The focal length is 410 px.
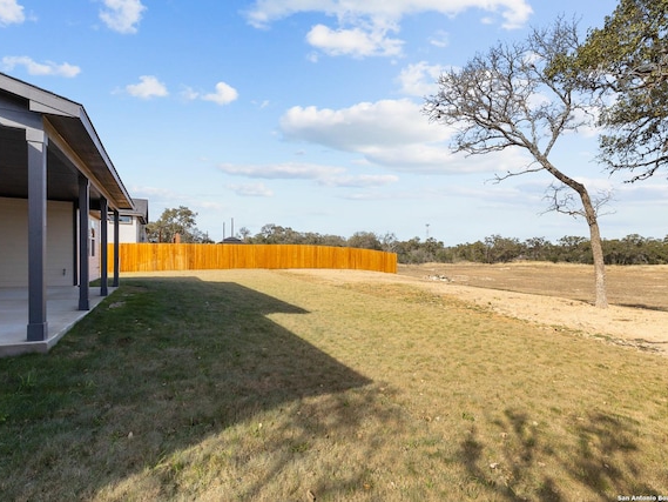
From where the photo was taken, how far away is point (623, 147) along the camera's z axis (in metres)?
9.35

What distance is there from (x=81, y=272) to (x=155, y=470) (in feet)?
18.7

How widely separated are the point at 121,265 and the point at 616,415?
2437cm

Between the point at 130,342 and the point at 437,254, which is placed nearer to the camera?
the point at 130,342

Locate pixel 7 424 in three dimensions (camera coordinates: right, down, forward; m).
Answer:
(-2.28, 1.22, 2.92)

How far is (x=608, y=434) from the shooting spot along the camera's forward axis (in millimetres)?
3209

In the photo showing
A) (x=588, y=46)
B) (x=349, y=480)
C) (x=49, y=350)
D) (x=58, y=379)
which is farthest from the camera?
(x=588, y=46)

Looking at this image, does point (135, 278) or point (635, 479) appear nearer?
point (635, 479)

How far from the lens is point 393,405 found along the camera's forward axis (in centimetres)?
369

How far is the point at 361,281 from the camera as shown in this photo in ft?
60.9

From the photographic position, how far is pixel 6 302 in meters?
7.68

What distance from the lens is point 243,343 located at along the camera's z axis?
5.63m

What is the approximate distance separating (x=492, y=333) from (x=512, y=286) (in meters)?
17.0

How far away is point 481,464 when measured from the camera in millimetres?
2710

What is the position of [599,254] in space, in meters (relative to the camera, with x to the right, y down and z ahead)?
(7.50, 0.10, 11.36)

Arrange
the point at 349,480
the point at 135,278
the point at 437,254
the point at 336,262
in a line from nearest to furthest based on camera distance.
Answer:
the point at 349,480 < the point at 135,278 < the point at 336,262 < the point at 437,254

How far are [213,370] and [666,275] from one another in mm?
40409

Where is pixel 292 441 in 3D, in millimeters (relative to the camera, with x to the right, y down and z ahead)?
(-287, 1338, 2883)

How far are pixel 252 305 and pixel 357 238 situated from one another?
148 feet

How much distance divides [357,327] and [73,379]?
4546 mm

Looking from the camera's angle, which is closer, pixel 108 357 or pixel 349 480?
pixel 349 480

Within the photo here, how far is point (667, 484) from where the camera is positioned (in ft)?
8.40

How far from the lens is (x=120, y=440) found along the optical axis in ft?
9.14
